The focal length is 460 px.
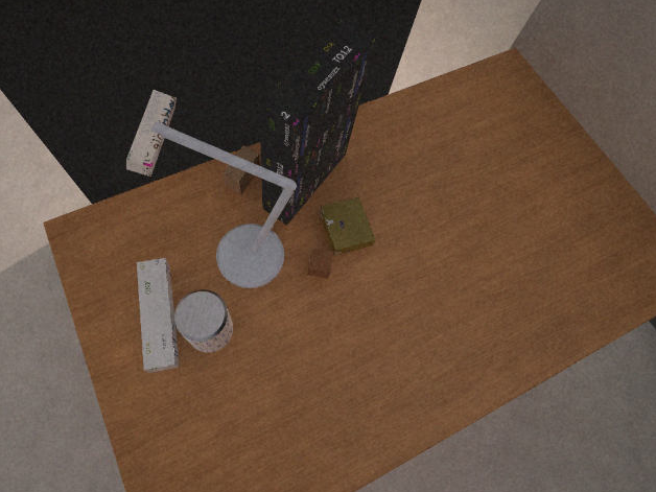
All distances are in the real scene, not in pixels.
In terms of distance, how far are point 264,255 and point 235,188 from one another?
139mm

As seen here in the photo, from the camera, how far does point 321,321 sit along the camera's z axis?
75.9 cm

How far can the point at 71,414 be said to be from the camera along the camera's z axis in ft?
4.02

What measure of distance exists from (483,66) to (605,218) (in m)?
0.40

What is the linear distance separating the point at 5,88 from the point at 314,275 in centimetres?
74.2

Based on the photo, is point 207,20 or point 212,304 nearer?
point 212,304

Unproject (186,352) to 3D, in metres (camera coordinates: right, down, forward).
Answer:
(-0.226, 0.169, 0.714)

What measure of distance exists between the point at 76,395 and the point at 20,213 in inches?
24.50

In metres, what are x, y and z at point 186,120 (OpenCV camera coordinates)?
(-0.395, -0.348, 1.237)

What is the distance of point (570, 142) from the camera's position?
3.138 ft

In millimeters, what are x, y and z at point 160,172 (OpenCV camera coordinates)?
(-525, -228, 1389)

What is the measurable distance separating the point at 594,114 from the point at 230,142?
0.98 metres

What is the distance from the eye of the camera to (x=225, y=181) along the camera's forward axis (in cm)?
80.6

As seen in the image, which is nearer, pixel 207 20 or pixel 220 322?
pixel 220 322

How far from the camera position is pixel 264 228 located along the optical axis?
64.9 cm

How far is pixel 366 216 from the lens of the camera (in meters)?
0.81

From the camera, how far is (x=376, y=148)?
0.90m

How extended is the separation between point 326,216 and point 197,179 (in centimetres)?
25.0

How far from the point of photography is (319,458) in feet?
2.24

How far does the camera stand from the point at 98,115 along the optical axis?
1.07 m
